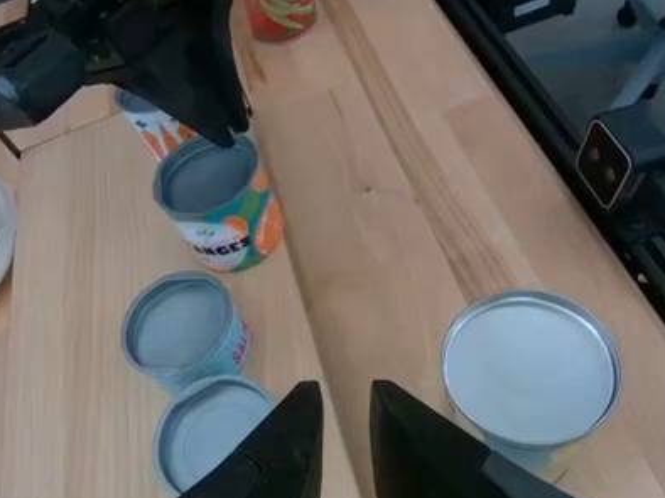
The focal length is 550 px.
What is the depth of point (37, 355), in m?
0.351
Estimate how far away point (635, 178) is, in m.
0.307
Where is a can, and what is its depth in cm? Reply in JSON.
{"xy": [183, 326], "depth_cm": 30.2}
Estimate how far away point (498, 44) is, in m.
0.455
